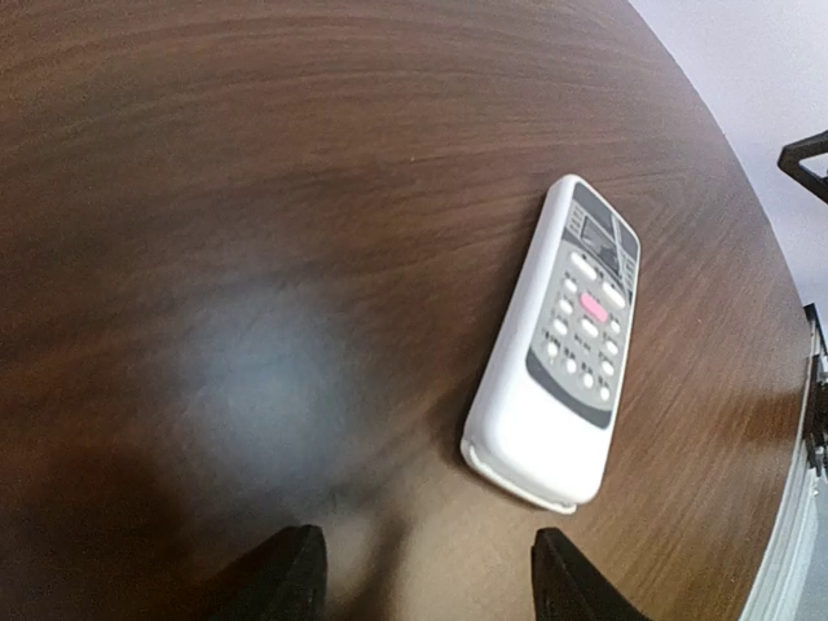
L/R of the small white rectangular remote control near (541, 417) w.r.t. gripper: right
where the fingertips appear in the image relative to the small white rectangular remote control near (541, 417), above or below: below
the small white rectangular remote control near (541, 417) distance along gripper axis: 0.041m
